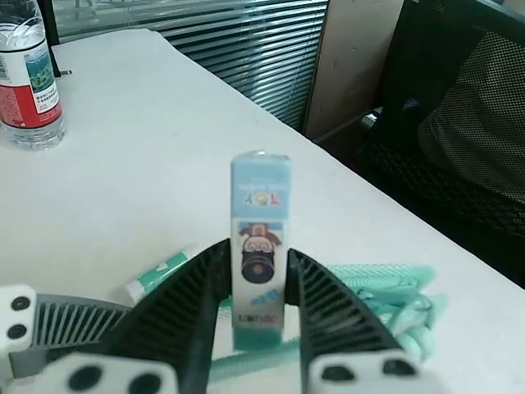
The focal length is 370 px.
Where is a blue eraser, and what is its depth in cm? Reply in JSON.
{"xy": [261, 197], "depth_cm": 12.0}
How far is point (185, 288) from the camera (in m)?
0.111
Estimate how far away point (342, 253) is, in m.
0.414
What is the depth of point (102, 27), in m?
0.735
